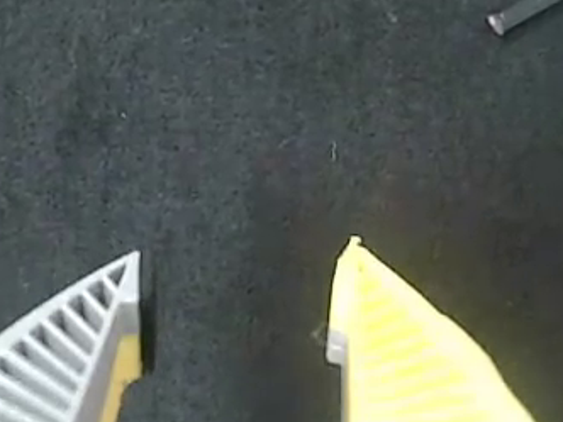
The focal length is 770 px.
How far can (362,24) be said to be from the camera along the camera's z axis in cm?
16.4

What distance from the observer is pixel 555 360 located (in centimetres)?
15.7

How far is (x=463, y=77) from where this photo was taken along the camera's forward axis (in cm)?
16.3

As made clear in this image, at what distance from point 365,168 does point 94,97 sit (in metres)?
0.059

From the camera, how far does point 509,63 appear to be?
164 mm

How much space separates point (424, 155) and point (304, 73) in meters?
0.030

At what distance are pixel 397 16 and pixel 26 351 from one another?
0.104 metres

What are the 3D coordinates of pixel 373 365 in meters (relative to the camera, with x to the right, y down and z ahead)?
(0.011, 0.019, 0.102)

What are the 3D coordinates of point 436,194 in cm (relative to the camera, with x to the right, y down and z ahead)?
(3.1, -0.4, 16.0)

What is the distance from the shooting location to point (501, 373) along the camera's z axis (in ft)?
0.514

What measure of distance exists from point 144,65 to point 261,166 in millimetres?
34

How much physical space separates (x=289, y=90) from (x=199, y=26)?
2.4 cm

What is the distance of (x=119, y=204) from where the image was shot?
0.159 meters

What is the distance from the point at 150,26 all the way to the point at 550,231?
92 millimetres

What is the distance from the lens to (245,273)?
0.158m

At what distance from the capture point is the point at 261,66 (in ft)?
0.535

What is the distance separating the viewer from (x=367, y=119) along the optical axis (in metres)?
0.162

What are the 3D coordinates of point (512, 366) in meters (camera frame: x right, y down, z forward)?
(0.044, 0.029, 0.157)
